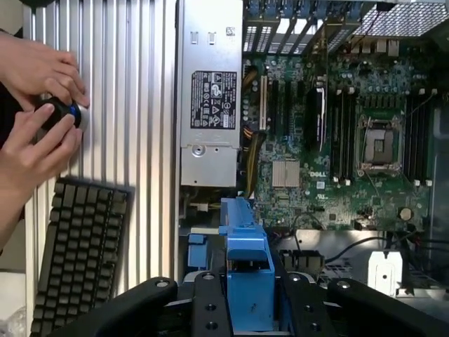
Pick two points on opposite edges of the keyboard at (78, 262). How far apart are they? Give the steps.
Actual span ≈ 12.1 cm
Endpoints: (43, 256), (115, 269)
Span in pixels = sqrt((115 - 43)^2 + (269 - 256)^2) = 73 px
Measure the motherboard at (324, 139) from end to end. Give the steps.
Actual span ≈ 31.7 cm
Endpoints: (243, 139), (431, 139)
Span in pixels = 431 - 243 = 188 px
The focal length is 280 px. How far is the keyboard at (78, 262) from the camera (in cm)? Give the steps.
Depth = focal length * actual span / span in pixels = 280 * 12.1 / 73 = 46.4 cm
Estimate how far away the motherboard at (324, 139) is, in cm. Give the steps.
Depth = focal length * actual span / span in pixels = 280 * 31.7 / 188 = 47.2 cm
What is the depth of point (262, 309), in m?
0.112
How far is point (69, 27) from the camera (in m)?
0.476
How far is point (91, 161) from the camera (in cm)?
48.3
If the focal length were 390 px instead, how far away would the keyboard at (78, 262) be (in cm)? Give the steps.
Depth = focal length * actual span / span in pixels = 390 * 12.1 / 73 = 64.6 cm
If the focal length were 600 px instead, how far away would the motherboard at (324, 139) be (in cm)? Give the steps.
Depth = focal length * actual span / span in pixels = 600 * 31.7 / 188 = 101.2 cm
